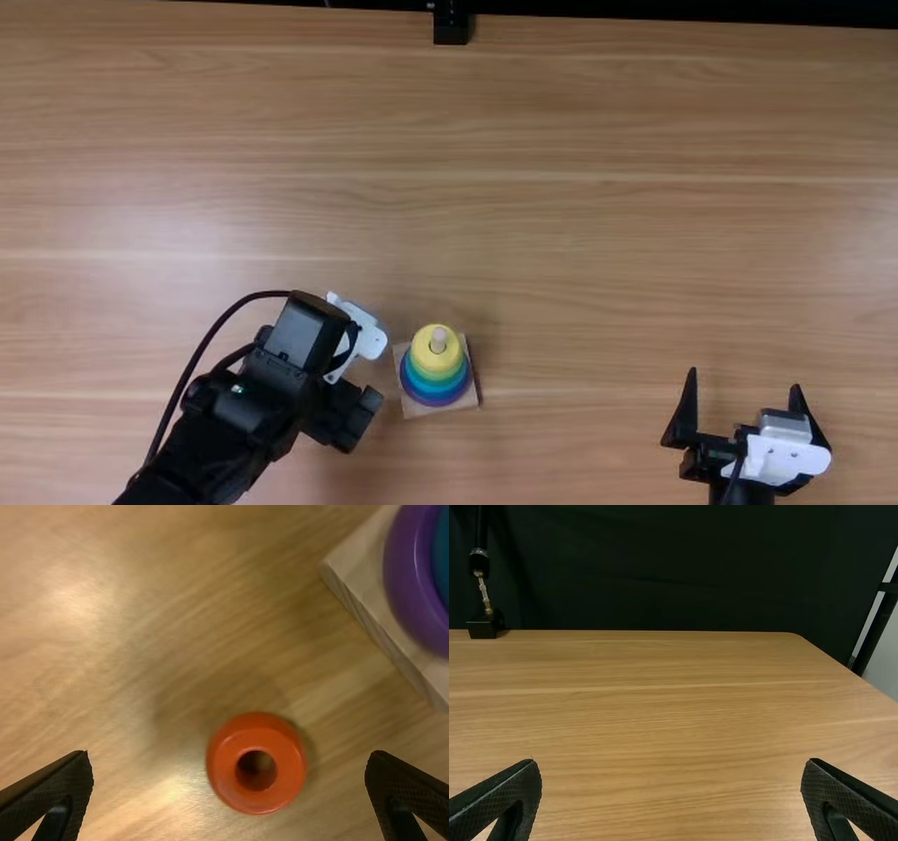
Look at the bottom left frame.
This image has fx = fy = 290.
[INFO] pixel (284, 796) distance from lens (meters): 0.12
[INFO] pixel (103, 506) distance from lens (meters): 0.13
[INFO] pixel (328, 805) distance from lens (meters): 0.14
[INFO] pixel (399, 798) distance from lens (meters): 0.07
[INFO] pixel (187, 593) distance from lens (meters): 0.13
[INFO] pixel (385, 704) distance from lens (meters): 0.13
